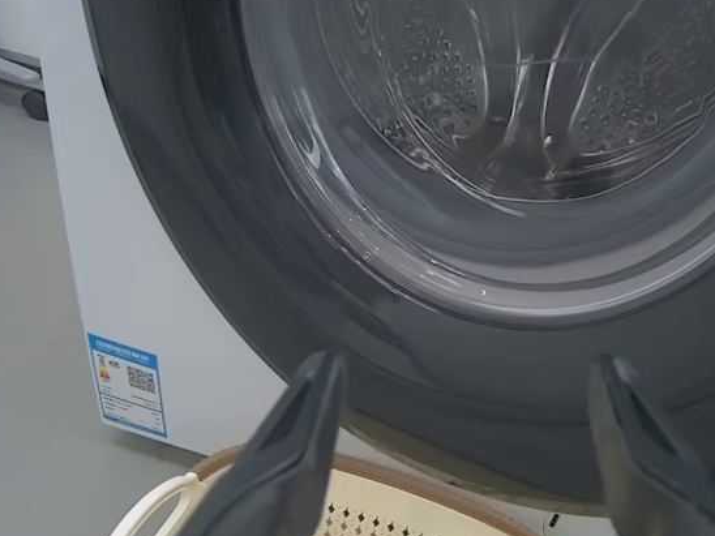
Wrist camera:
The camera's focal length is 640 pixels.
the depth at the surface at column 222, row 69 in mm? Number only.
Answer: 393
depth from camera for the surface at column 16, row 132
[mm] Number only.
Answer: 1167
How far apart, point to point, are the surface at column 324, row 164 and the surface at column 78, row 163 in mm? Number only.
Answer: 176
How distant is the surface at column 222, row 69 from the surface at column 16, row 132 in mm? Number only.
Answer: 919
